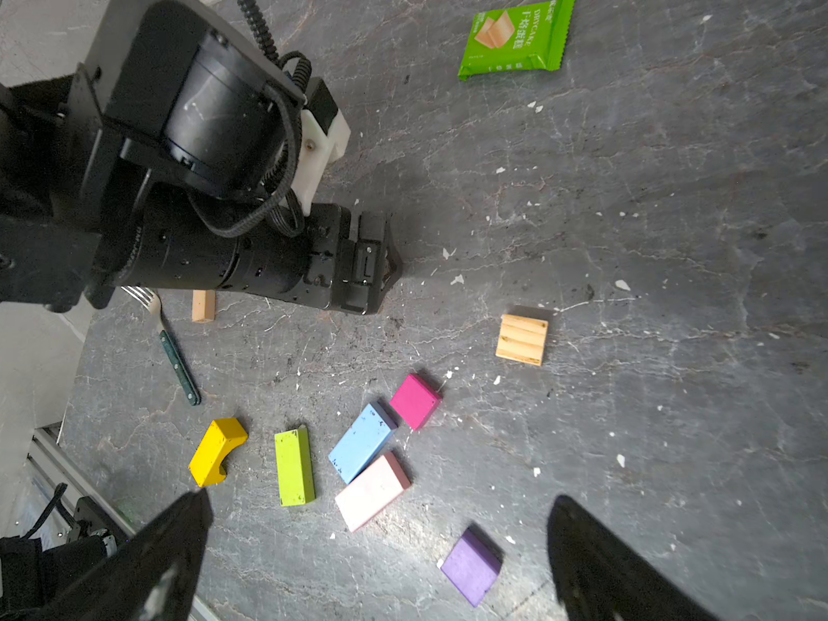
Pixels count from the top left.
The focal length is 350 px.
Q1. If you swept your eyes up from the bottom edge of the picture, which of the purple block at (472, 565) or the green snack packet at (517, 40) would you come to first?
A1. the purple block

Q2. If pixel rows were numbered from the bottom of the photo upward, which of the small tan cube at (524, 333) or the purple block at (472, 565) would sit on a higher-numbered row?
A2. the small tan cube

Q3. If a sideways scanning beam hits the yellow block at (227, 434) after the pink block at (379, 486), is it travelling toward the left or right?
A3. left

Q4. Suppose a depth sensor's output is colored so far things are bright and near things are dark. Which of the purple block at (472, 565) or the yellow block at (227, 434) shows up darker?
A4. the purple block

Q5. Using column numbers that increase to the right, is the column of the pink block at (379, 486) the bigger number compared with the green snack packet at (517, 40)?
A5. no

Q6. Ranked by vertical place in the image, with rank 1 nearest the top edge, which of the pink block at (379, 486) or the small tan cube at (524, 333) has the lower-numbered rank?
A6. the small tan cube

